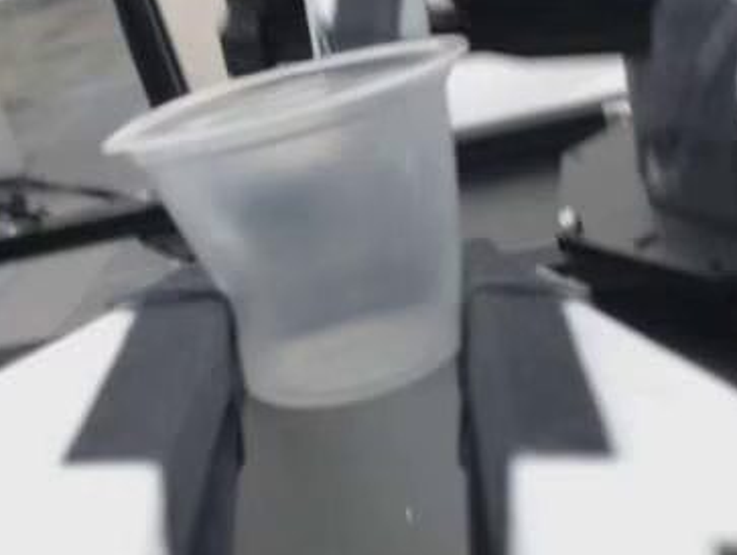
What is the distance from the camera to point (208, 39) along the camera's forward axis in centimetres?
78.5

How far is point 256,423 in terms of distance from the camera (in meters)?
0.54

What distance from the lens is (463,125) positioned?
77.2 cm

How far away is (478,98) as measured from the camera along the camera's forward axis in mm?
819

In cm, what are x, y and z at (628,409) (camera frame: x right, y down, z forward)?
(1.6, 0.8, 8.0)

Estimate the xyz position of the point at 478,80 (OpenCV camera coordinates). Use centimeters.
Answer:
(7.2, -12.9, 84.9)

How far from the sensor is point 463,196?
71.0cm

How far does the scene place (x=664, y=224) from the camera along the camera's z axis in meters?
0.55

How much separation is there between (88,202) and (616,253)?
1.359 ft

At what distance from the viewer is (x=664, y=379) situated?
0.09 m

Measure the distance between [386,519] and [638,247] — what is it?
0.546ft

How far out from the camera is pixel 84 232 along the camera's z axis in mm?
805

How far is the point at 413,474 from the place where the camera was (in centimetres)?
47.2

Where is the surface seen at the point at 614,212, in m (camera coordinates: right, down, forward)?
(0.107, -0.028, 0.569)

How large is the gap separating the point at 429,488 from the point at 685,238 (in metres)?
0.16
